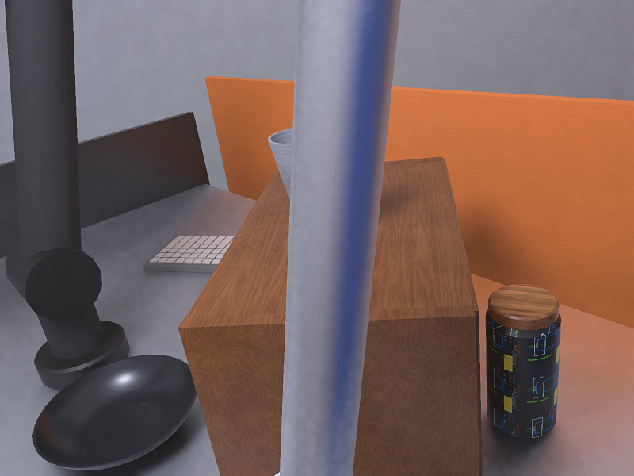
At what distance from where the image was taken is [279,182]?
30.85 inches

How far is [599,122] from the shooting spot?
735 millimetres

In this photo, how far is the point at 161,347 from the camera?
83.4 cm

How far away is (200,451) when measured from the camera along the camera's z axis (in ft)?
2.077

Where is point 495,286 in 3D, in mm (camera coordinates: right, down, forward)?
(272, 74, 858)

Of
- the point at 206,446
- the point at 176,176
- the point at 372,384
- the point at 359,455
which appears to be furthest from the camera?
the point at 176,176

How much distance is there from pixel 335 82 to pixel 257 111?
1113 millimetres

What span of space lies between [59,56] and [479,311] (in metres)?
0.641

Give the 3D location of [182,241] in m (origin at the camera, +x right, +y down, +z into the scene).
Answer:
(-0.272, 0.007, 1.141)

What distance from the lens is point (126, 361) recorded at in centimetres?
75.0

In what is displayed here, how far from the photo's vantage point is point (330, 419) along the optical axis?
33.2cm

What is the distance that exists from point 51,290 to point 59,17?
0.331 metres

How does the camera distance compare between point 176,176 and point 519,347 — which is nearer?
point 519,347

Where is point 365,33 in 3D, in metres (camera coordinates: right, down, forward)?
(0.022, -0.091, 0.251)

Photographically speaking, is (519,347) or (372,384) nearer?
(372,384)

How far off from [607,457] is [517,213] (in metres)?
0.420

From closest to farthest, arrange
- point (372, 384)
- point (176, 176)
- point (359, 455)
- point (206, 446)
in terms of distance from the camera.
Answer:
point (372, 384), point (359, 455), point (206, 446), point (176, 176)

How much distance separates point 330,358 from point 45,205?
1.735 feet

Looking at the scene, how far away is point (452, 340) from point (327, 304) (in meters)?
0.177

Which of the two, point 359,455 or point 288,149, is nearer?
point 359,455

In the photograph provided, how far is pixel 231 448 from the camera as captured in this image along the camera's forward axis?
20.67 inches

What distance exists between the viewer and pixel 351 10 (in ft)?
0.809

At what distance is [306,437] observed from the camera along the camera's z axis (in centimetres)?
33.9
